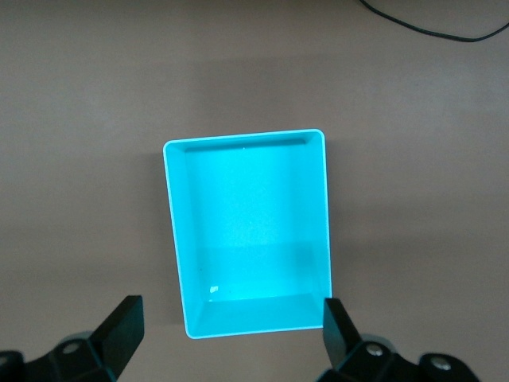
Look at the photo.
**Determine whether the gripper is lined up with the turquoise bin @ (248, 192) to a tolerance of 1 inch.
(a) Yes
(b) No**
a

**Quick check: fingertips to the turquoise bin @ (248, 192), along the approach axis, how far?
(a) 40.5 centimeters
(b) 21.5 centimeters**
a

